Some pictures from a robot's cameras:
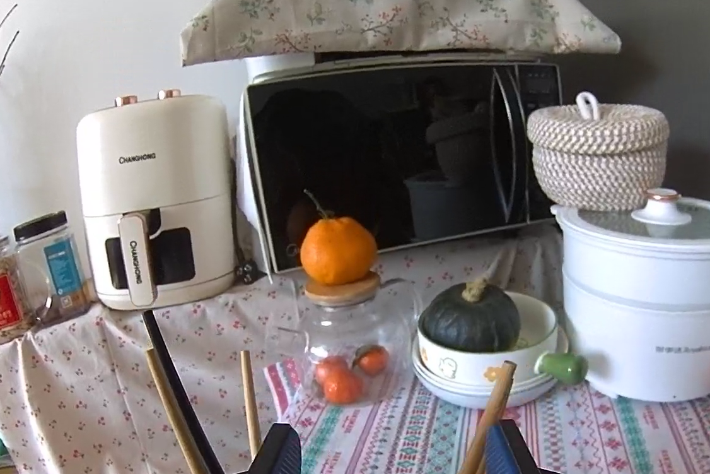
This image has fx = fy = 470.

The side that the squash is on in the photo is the right.
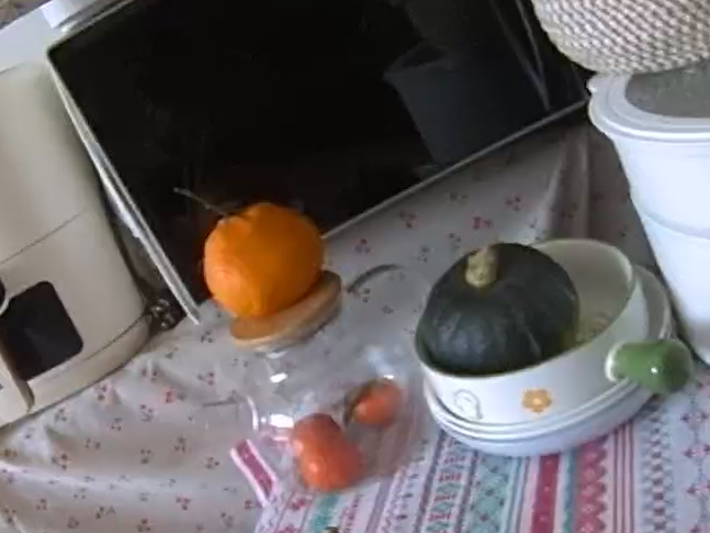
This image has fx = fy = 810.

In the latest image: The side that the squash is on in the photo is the right.
